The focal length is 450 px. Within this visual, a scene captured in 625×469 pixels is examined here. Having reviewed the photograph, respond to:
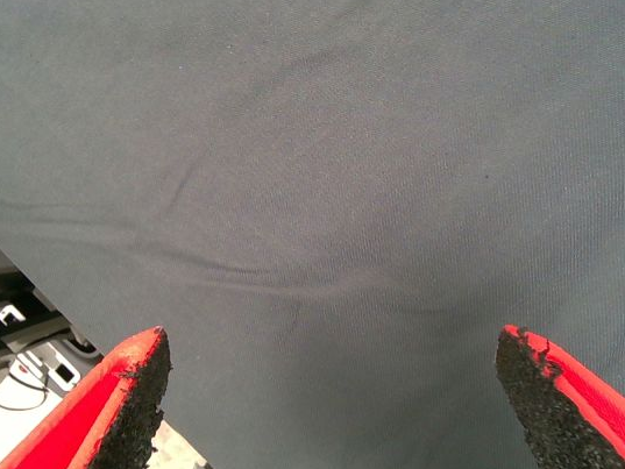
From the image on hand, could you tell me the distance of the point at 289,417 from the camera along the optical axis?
212 millimetres

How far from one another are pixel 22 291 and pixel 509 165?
2.483ft

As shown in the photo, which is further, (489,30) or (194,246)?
(194,246)

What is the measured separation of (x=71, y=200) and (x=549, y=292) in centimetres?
21.6

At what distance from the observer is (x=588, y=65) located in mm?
170

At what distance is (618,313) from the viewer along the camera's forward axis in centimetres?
18.3

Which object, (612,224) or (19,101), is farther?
(19,101)

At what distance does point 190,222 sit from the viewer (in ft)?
0.663

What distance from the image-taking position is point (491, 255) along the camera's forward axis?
186 mm

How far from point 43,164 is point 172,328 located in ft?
0.325

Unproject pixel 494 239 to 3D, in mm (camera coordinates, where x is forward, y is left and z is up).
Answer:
(185, -74, -2)

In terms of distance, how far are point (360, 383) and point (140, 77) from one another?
167mm

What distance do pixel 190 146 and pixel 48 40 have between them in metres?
0.081

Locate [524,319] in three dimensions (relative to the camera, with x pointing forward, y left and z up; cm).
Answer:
(18.8, -8.8, -3.5)

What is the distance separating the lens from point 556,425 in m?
0.078

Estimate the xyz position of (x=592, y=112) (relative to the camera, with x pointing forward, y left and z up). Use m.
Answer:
(0.172, -0.106, 0.046)

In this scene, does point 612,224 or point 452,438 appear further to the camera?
point 452,438

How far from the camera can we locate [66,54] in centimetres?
19.5

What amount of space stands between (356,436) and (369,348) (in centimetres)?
4.5

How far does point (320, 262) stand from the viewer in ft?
0.645

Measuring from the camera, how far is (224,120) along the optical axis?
0.191m
